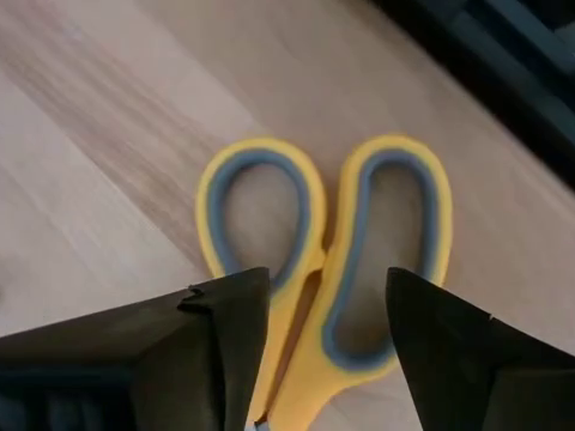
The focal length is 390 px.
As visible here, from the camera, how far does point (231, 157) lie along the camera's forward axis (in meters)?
0.114

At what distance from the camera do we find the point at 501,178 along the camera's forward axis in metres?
0.114

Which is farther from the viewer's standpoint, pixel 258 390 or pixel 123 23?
pixel 123 23

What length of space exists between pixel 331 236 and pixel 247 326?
5.0cm

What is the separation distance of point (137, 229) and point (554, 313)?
0.130m

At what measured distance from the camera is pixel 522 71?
106 millimetres

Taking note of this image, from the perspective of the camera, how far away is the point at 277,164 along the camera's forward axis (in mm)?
113

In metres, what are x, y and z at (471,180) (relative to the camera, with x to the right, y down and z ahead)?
(0.055, -0.011, 0.115)

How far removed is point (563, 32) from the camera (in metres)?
0.103

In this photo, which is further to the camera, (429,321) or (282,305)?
(282,305)

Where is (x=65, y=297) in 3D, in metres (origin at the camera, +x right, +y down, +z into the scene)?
(-0.073, 0.027, 0.129)

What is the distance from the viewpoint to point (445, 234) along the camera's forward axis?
106 mm

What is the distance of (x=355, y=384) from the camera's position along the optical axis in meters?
0.111

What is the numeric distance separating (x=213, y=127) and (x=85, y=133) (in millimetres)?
43

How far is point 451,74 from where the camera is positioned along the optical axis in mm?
116

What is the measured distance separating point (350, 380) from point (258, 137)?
0.253 ft

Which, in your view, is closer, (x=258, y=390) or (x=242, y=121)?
(x=258, y=390)

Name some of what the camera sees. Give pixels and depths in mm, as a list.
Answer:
- yellow scissors [324, 259]: 111 mm
